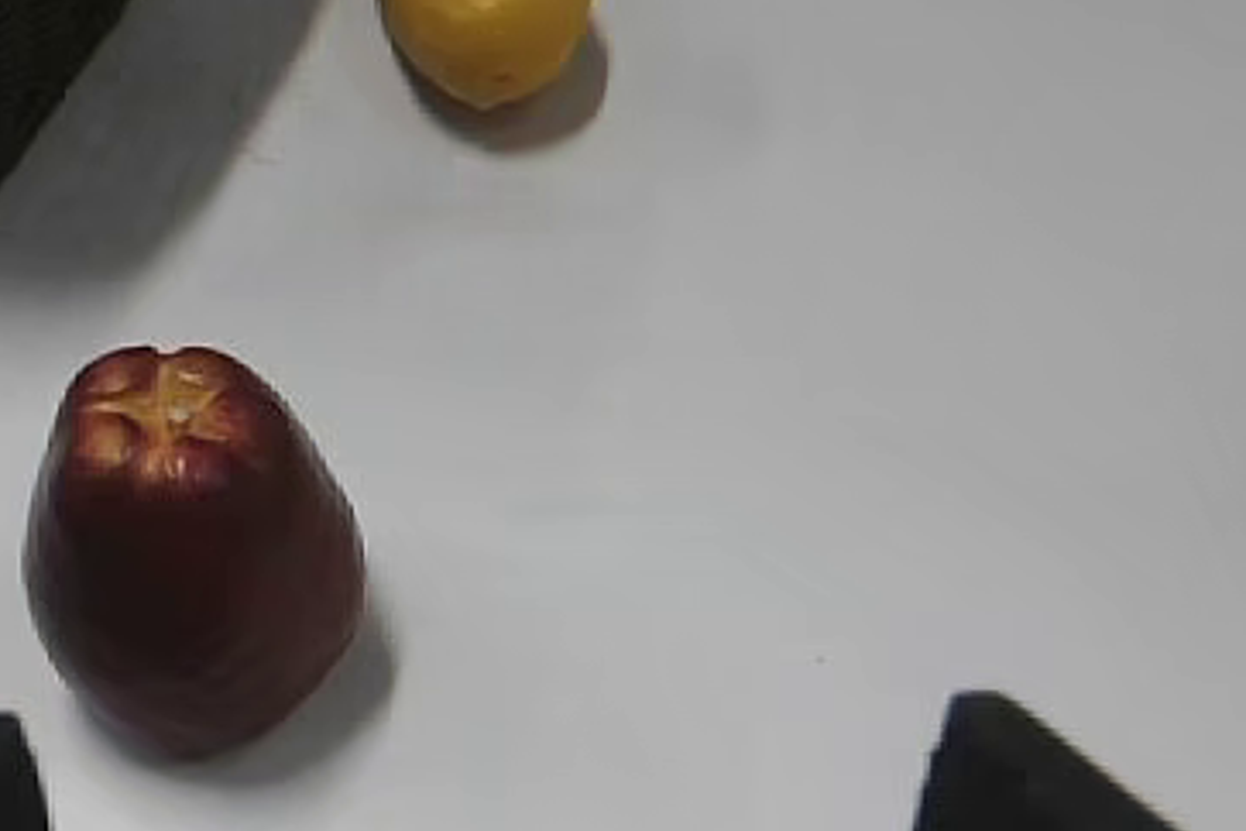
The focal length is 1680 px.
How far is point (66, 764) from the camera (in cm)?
37.1
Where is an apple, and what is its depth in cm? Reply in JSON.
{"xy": [190, 554], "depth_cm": 32.6}
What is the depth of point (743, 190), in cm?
48.9
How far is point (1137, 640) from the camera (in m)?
0.397
